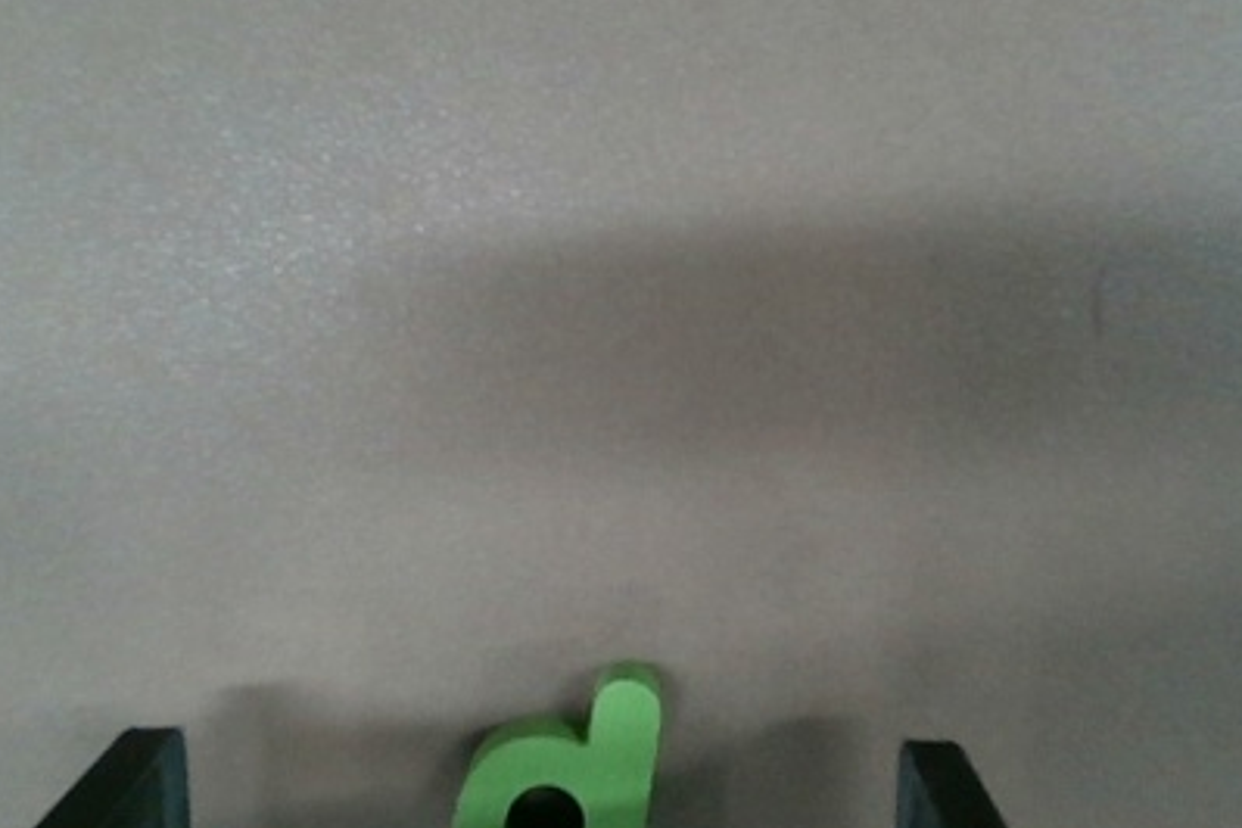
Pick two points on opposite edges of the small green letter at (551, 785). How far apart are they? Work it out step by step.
True size ~ 2.3 cm
Edges: (467, 773), (649, 800)
Size in the image = sqrt((649 - 467)**2 + (800 - 773)**2) = 184 px
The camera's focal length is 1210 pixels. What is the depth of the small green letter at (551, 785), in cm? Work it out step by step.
Distance = focal length * true size / size in the image = 1210 * 2.3 / 184 = 15.1 cm
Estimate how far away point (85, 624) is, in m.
0.160
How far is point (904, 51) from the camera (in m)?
0.152
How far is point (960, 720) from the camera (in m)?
0.156
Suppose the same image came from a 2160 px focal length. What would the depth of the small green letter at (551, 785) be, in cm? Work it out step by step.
Distance = focal length * true size / size in the image = 2160 * 2.3 / 184 = 27.0 cm
